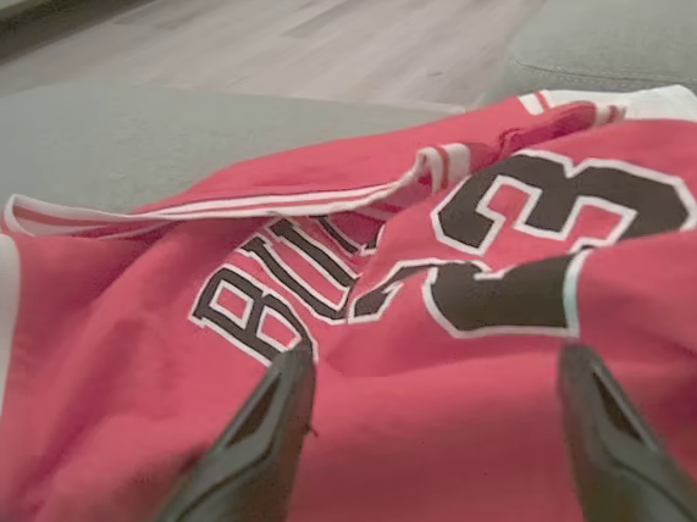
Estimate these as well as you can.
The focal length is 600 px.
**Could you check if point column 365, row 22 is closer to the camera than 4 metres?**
yes

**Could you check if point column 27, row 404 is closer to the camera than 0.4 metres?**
yes

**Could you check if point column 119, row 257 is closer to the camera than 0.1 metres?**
no

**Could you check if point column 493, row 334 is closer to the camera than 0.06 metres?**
no

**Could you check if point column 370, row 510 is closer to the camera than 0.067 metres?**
no

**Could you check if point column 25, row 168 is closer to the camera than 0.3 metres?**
no

